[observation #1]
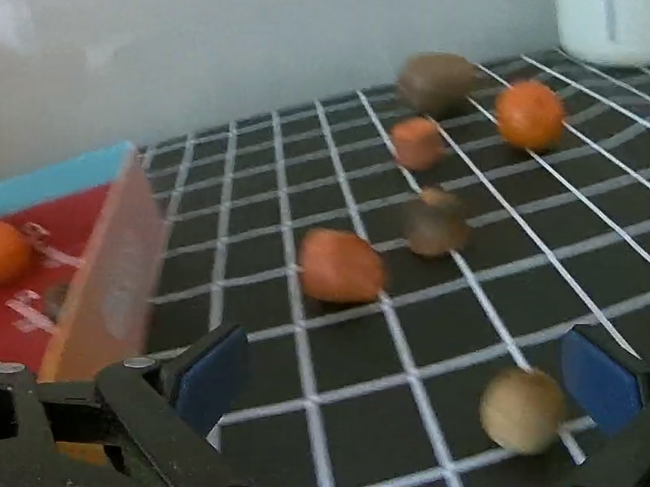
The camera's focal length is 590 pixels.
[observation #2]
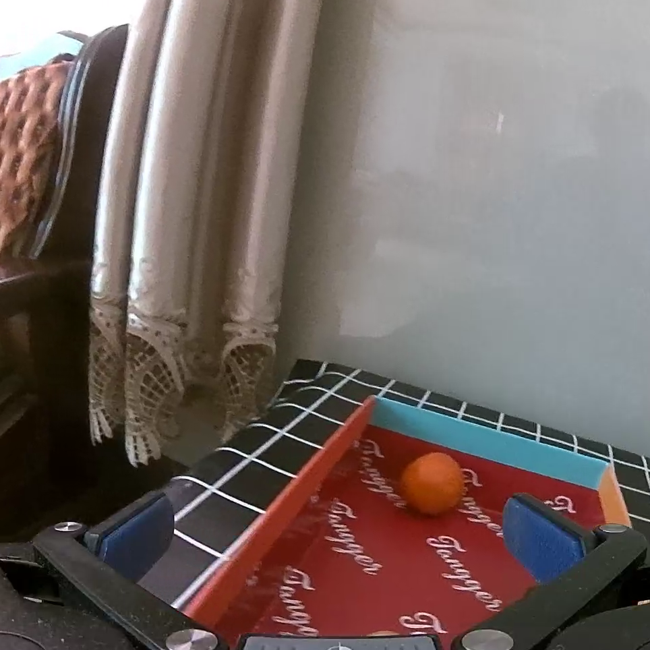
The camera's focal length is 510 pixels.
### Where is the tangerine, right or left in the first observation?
right

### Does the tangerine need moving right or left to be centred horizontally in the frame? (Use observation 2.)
left

